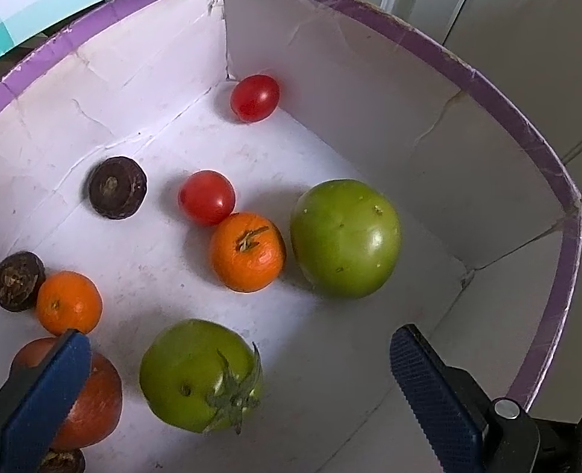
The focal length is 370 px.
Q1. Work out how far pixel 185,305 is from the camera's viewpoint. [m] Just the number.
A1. 0.213

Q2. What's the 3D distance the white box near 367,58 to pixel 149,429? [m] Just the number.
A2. 0.245

